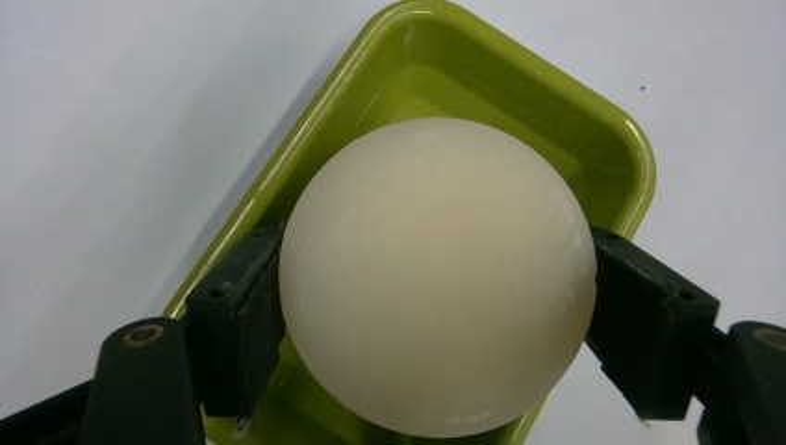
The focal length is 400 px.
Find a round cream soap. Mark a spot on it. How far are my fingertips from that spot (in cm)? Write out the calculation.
Where the fingertips would meet: pixel (427, 249), depth ≈ 11.4 cm
Round cream soap: pixel (438, 266), depth ≈ 7.4 cm
Forward = object depth − fingertip depth = 7.4 − 11.4 = -4.0 cm
Right of the fingertips ≈ -0.1 cm
Down from the fingertips ≈ 0.0 cm
Total distance = √(forward² + right² + down²) = √((-4.0)² + (-0.1)² + 0.0²) = 4.0 cm
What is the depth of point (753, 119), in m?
0.157
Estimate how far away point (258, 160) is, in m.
0.140
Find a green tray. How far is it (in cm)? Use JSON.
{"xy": [429, 63], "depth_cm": 13.1}
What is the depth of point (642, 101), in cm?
15.4
